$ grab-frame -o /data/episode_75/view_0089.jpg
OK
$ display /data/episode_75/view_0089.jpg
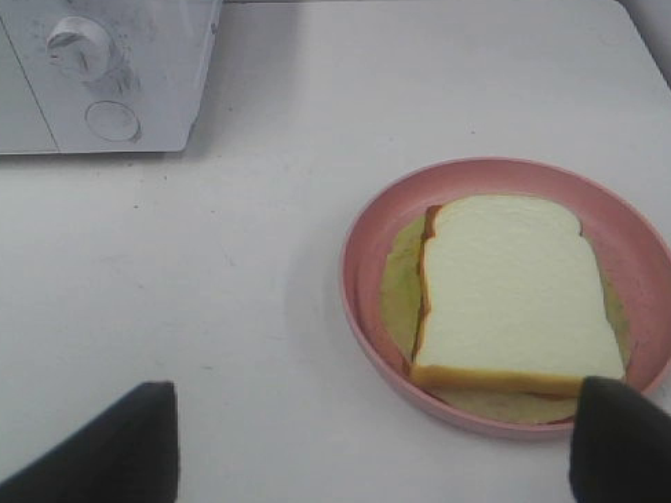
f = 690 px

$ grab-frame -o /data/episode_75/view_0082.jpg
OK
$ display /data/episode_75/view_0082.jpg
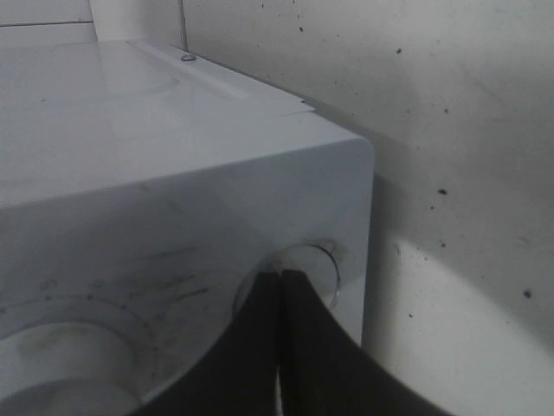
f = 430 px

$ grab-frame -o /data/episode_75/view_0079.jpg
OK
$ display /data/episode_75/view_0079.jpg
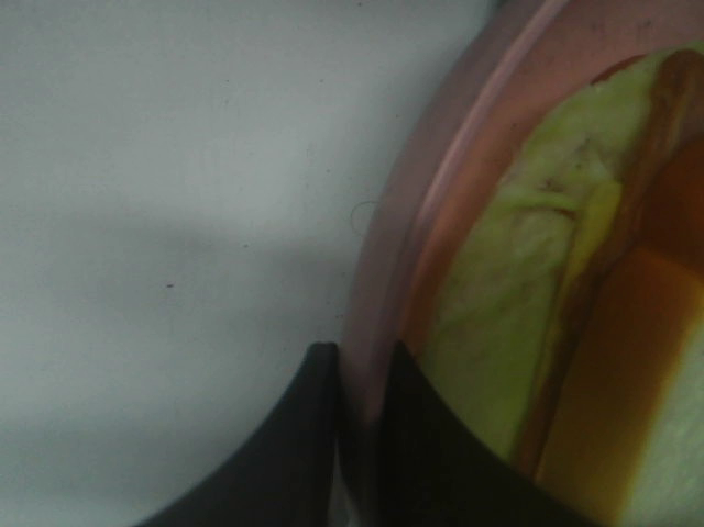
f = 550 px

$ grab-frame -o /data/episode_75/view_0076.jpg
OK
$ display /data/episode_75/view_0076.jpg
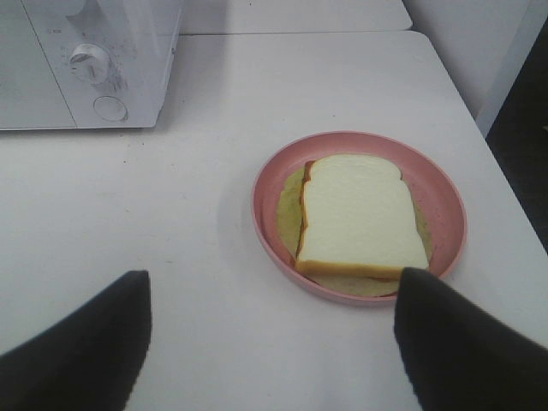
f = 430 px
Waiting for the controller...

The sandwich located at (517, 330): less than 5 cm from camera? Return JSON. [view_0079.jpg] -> {"result": false}
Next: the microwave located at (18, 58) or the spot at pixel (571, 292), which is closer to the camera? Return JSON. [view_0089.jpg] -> {"result": "spot at pixel (571, 292)"}
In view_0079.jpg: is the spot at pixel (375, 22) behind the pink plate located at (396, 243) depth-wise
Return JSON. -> {"result": true}
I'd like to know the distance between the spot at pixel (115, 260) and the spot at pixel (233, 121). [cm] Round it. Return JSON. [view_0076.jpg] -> {"result_cm": 23}
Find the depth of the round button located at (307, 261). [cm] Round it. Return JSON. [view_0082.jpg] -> {"result_cm": 13}
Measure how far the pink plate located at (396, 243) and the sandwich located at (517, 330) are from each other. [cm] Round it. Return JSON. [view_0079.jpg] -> {"result_cm": 5}
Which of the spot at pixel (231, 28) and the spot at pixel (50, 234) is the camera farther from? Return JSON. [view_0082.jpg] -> {"result": "spot at pixel (231, 28)"}
